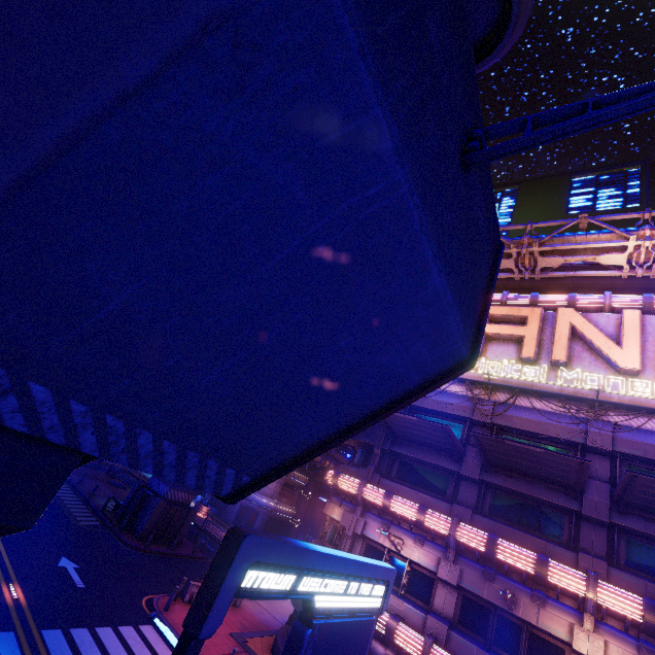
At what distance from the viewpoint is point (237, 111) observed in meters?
2.34

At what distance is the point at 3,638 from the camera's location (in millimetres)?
10983

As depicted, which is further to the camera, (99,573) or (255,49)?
(99,573)

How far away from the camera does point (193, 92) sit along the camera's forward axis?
7.24ft

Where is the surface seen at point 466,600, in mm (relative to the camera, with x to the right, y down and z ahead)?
(6210, 12265, 14758)

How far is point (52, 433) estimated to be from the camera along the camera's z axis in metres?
3.75

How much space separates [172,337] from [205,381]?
2.52 ft

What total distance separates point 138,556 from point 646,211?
35320 mm

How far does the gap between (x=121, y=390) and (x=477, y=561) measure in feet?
57.2

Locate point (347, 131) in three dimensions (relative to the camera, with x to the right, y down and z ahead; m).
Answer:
(0.16, -1.56, 2.63)

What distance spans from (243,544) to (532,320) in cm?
1924

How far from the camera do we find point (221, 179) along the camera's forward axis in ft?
8.50

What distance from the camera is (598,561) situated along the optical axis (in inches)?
510

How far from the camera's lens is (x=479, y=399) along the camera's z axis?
18742 mm

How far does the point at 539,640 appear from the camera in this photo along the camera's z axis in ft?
42.9

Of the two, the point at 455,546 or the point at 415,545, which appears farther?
the point at 415,545

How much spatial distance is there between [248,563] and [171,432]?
1.84 m

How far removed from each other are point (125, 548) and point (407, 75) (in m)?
29.0

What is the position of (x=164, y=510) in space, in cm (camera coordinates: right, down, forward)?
(-1257, 1406, 2532)

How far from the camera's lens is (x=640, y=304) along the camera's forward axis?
56.1ft

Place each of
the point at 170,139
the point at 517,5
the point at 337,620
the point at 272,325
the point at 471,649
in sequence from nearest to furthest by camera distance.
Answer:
the point at 170,139 < the point at 272,325 < the point at 337,620 < the point at 517,5 < the point at 471,649

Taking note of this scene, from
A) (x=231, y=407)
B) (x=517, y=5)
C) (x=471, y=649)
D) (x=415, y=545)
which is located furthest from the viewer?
(x=415, y=545)

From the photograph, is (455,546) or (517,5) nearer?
(517,5)
